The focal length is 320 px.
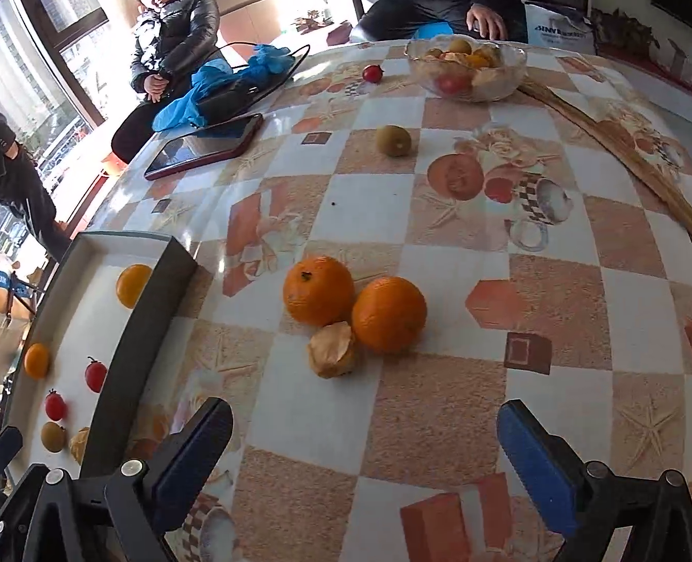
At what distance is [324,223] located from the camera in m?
0.214

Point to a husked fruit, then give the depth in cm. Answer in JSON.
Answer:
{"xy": [332, 350], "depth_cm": 14.2}

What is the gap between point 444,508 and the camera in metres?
0.111

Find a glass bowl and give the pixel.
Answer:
[465, 67]

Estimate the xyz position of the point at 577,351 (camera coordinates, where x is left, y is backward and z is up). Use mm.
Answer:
(-120, -131, -34)

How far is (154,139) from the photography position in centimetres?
41.0

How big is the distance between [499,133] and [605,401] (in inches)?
8.66

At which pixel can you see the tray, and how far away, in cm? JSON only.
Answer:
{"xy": [163, 276], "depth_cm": 19.3}

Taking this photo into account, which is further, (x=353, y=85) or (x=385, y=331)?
(x=353, y=85)

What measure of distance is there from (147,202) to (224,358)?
0.248 metres

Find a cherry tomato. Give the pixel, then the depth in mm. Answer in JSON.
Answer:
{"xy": [372, 74], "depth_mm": 308}

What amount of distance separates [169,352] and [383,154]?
21.7cm

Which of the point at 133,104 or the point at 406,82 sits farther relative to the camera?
the point at 133,104

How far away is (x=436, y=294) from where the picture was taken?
0.167 m

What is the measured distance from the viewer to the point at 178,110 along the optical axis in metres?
0.364

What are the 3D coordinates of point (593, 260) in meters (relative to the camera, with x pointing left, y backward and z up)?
(-0.151, -0.153, 0.017)

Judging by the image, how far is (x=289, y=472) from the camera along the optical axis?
0.136 meters

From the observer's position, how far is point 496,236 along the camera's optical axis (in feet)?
0.582

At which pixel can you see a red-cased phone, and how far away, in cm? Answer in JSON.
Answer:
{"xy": [205, 147], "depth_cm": 31.6}

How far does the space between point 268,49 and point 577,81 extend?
43.4cm

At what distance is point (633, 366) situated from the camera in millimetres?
115

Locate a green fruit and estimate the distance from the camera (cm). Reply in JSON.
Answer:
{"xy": [394, 141], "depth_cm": 21.9}
